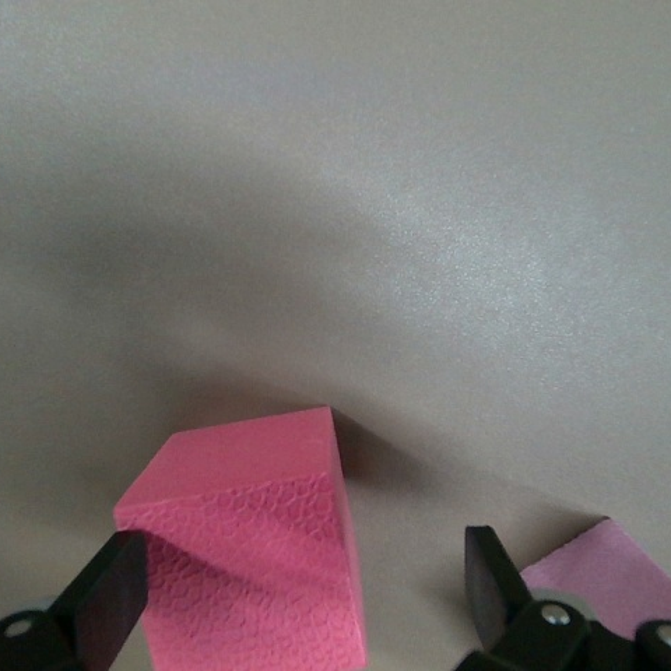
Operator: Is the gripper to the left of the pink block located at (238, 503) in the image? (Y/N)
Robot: N
